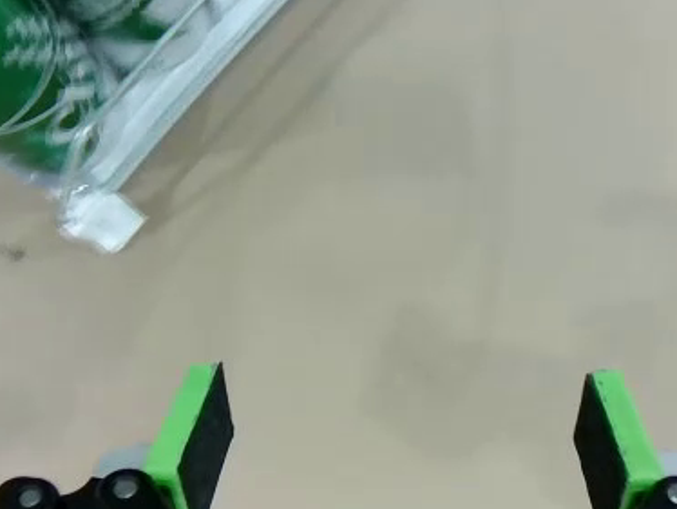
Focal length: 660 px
Need depth of the surface at <473, 364> from the camera. Round it. Say it as you would aloud.
=> Ten inches
So how far is the surface at <209, 325> from the surface at <230, 89>? Round it. Say it as you would aloud.
=> Four inches
Please report the distance between the lens and the surface at <560, 87>. Round it. Say it as you would aloud.
=> Eleven inches
Camera-to-surface at <209, 325> range? Round it. Say it as you would aloud.
=> Ten inches
Could you work out the distance between the surface at <560, 87> and the surface at <399, 381>? Round it. Say it as you would aloud.
=> Six inches
How far does the camera sit from the surface at <399, 381>? Round it. Say it as you would aloud.
=> Ten inches
Checking: how far is the surface at <458, 156> from my camera right now? Round it. Say it as you would aloud.
=> Ten inches
How far from the camera would you say the surface at <230, 89> is? Round it. Say it as you would aloud.
=> Ten inches
